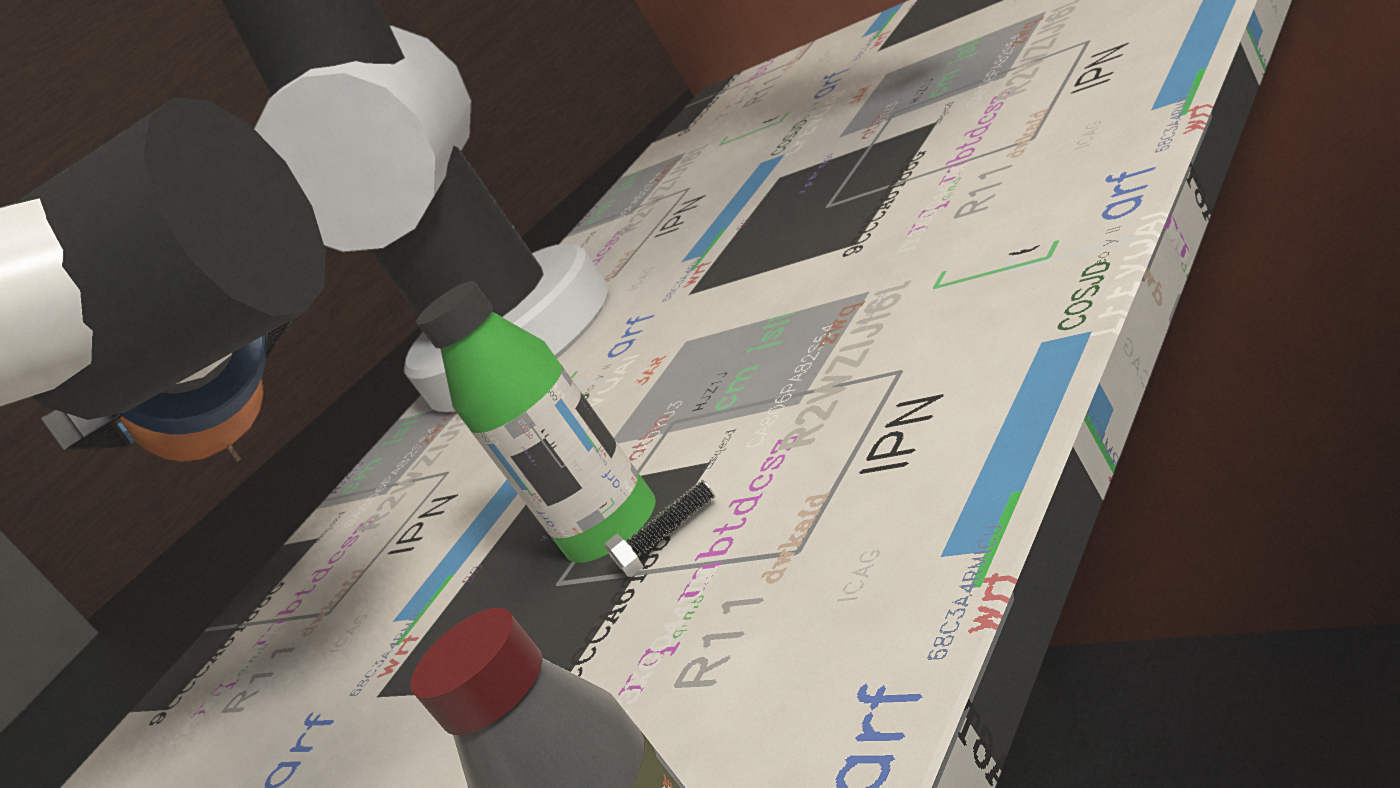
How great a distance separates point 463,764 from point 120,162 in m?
0.241

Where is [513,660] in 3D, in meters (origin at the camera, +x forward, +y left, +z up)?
(0.340, 0.045, -0.064)

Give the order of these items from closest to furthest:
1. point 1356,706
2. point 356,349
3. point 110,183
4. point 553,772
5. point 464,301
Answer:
1. point 553,772
2. point 110,183
3. point 464,301
4. point 1356,706
5. point 356,349

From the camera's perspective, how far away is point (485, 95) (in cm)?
423.8

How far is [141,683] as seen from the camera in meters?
2.958

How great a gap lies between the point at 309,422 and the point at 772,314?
333.8cm

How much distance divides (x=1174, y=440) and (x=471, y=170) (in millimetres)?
713

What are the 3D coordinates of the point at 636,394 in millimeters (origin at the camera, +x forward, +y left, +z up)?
(761, 34, 0)

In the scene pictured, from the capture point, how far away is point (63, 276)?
18.51 inches

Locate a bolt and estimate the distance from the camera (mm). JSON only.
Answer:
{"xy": [657, 528], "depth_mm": 599}

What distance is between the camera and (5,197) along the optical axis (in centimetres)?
344.2

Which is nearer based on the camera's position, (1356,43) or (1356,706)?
(1356,43)

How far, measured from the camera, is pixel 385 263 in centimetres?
88.5

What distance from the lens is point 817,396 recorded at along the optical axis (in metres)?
0.640

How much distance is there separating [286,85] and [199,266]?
39.4cm

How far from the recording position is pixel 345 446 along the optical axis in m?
3.535

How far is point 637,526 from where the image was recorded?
0.628 meters

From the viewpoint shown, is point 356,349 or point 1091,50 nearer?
point 1091,50
